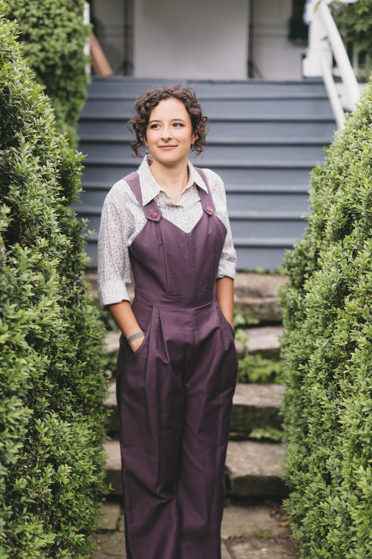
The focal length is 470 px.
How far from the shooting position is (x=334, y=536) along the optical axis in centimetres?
173

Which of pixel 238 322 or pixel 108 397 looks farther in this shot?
pixel 238 322

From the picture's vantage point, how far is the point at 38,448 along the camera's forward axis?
1.58m

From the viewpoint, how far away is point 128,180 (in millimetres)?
1944

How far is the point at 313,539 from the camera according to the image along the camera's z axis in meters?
2.02

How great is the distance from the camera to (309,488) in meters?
1.98

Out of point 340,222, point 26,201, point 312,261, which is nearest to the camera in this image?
point 26,201

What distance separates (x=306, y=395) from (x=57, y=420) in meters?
1.07

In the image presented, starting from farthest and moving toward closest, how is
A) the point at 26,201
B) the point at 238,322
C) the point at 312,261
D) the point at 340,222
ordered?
the point at 238,322, the point at 312,261, the point at 340,222, the point at 26,201

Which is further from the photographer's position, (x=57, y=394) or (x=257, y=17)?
(x=257, y=17)

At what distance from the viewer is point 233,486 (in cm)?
276

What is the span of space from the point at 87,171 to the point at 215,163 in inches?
49.1

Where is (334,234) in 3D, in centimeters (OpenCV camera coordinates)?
(61, -18, 193)

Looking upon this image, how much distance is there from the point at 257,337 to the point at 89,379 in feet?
5.61

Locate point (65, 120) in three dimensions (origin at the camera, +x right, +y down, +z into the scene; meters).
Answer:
(-1.05, -1.39, 4.13)

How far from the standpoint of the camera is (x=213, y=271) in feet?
6.57

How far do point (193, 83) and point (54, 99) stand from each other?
1.81 meters

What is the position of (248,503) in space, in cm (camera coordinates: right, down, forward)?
(38, 134, 285)

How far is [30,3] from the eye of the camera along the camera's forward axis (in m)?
3.38

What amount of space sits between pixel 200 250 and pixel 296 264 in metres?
0.69

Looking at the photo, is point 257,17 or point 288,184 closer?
point 288,184

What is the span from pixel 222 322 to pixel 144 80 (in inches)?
157

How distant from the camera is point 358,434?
1.55 metres
